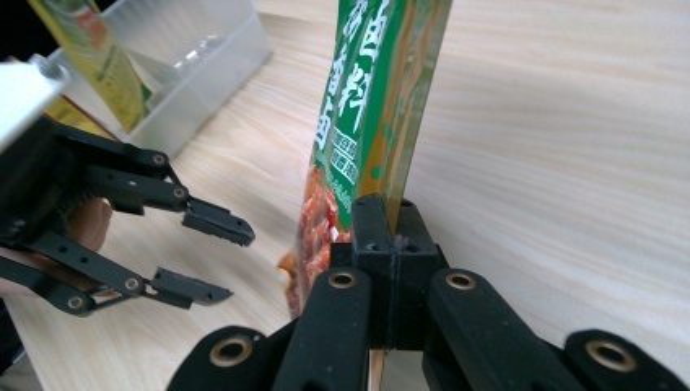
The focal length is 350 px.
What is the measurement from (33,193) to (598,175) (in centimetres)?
30.5

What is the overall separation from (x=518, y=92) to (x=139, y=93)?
1.180 ft

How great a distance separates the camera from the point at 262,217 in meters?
0.282

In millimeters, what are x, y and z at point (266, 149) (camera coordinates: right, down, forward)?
(-71, -44, 323)

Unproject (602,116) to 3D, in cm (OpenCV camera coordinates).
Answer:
(17.2, -5.3, 23.2)

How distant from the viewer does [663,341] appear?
0.164 m

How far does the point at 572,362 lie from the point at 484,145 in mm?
216

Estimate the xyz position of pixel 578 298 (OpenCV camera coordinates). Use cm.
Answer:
(12.3, 5.3, 18.3)

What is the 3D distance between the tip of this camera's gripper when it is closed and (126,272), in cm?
12.8

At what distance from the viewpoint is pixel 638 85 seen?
23.5 cm

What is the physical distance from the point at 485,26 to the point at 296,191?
222 millimetres

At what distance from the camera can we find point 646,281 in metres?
0.178

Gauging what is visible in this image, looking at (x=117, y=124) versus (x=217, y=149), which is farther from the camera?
(x=117, y=124)

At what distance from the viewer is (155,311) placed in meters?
0.268

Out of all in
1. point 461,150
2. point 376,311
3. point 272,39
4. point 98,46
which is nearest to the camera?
point 376,311

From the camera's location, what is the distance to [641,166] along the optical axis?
207 mm

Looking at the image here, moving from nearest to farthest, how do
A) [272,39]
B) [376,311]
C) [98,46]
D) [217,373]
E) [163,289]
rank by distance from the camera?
1. [217,373]
2. [376,311]
3. [163,289]
4. [98,46]
5. [272,39]

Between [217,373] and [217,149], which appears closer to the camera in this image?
[217,373]

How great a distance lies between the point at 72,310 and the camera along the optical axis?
159 mm

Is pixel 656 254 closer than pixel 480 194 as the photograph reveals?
Yes

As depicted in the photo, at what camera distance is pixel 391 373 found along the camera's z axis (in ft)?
0.634

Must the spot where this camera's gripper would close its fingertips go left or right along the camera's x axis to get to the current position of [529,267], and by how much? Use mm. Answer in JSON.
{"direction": "right", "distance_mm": 96}

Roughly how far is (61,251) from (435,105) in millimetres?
259

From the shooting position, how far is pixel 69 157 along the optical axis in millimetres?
181

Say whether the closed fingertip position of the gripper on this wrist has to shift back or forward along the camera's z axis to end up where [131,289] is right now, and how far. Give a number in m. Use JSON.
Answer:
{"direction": "forward", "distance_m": 0.054}

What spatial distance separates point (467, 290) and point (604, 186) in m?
0.194

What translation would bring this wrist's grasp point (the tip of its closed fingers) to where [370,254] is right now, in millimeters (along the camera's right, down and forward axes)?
(-3, 4, -36)
